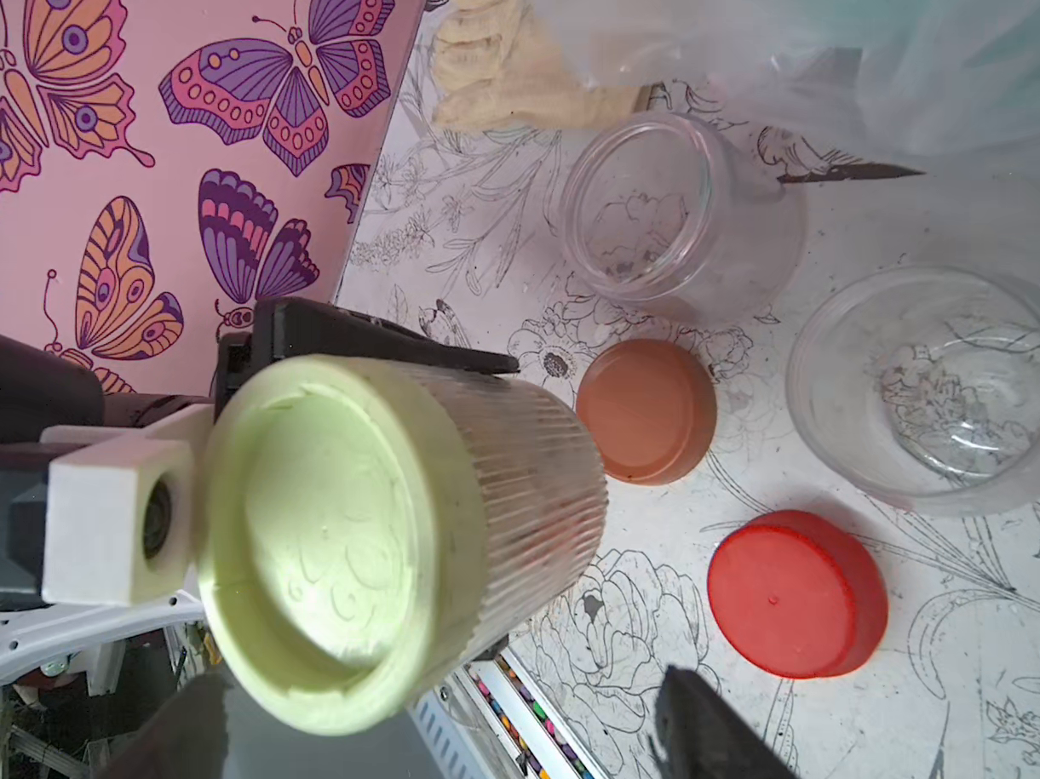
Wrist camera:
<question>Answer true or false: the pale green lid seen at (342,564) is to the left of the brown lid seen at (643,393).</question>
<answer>True</answer>
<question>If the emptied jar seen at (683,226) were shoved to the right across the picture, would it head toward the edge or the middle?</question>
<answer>The edge</answer>
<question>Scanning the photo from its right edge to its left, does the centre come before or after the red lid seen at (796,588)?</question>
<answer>After</answer>
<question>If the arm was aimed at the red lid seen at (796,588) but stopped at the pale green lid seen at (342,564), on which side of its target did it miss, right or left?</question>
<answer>Left</answer>
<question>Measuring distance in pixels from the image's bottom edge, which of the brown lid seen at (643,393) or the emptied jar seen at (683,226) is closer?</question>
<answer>The brown lid</answer>
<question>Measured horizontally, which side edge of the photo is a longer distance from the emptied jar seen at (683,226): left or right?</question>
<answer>Left</answer>
